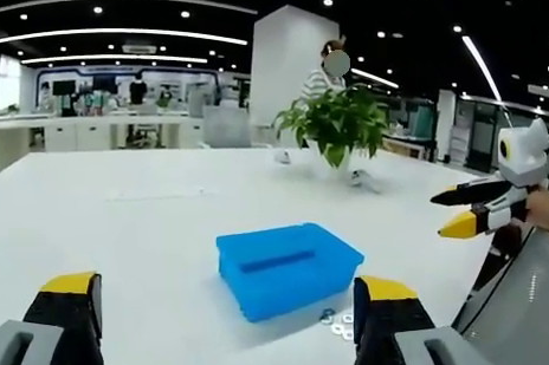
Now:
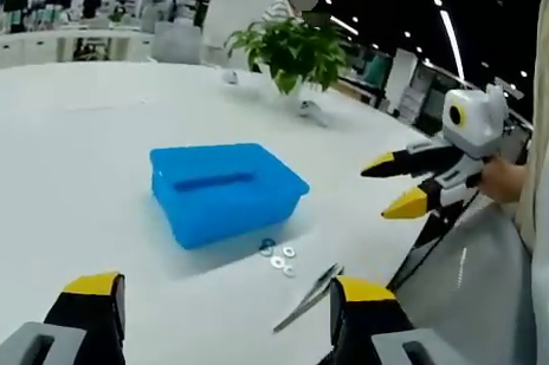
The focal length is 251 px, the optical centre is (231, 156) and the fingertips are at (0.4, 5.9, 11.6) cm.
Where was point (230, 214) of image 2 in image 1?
[291, 290]
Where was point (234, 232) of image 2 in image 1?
[297, 305]
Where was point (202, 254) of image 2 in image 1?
[268, 326]
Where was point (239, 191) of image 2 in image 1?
[300, 269]
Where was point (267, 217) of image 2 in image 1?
[327, 290]
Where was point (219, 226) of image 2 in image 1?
[282, 301]
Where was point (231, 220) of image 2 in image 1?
[292, 295]
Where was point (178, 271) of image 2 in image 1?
[244, 342]
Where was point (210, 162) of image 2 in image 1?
[270, 244]
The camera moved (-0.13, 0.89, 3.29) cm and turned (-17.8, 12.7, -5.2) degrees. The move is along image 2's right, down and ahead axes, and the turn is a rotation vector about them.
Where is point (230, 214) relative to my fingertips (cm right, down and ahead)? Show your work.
In image 1: (291, 290)
Lens distortion: too large to triangulate
Depth by eye ~ 23.8 cm
Right of the camera = (x - centre x) * depth / focal length = (230 - 231) * 23.8 / 251 = -0.1 cm
Down from the camera = (y - centre y) * depth / focal length = (214 - 156) * 23.8 / 251 = 5.5 cm
Offset = (right, down, depth) - fingertips = (-0.1, 5.5, 23.8) - (0.4, 5.9, 11.6) = (-0.5, -0.4, 12.2) cm
Would the fingertips close on that exact spot? no
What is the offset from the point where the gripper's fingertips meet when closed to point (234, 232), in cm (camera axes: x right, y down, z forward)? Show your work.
In image 1: (297, 305)
Lens distortion: too large to triangulate
Depth by eye ~ 26.3 cm
Right of the camera ~ 0.3 cm
Down from the camera ~ 8.2 cm
Offset = (right, down, depth) - fingertips = (0.3, 8.2, 26.3) - (0.4, 5.9, 11.6) = (-0.1, 2.3, 14.7) cm
Would the fingertips close on that exact spot? no
